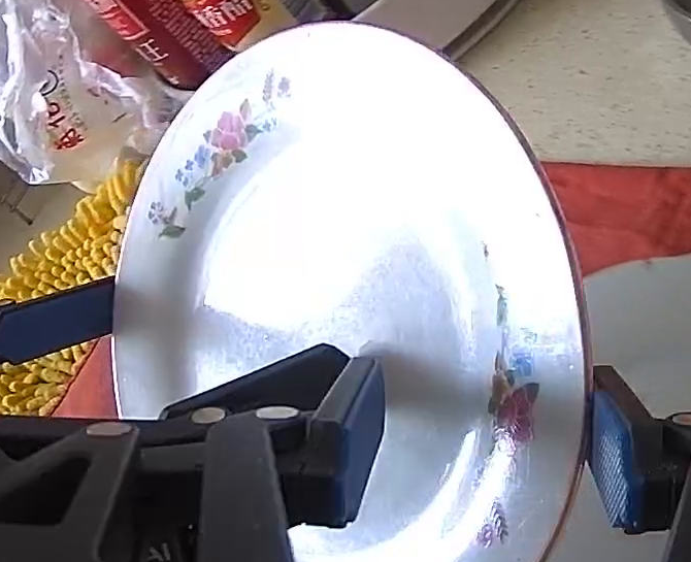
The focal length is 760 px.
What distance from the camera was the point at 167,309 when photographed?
0.226m

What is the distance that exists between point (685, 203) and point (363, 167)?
146mm

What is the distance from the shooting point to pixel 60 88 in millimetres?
437

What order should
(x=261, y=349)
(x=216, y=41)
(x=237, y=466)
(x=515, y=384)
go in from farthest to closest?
(x=216, y=41) → (x=261, y=349) → (x=515, y=384) → (x=237, y=466)

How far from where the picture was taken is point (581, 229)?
28.4 cm

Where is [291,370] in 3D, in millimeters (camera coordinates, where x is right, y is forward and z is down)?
(-12, 170, 20)

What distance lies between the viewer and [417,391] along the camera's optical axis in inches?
6.33

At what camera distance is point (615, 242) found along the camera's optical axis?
271 mm

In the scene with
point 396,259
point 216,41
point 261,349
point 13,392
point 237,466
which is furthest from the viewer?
point 13,392

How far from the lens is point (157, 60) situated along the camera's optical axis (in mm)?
424

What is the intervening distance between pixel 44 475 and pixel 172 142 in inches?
5.78

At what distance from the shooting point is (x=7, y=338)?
231 millimetres

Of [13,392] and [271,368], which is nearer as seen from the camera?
[271,368]

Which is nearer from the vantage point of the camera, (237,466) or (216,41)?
(237,466)

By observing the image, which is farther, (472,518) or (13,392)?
(13,392)

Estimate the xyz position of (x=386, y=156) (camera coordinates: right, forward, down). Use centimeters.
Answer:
(0.9, 16.7, -2.7)

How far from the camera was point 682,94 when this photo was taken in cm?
29.2

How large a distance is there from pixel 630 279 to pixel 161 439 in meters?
0.182

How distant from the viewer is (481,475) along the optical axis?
0.143 m

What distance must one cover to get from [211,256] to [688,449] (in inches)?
6.06

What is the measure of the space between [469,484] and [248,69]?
117 mm

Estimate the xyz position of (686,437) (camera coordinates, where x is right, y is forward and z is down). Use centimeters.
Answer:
(4.3, 9.1, 2.1)

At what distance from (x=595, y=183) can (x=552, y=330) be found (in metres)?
0.178
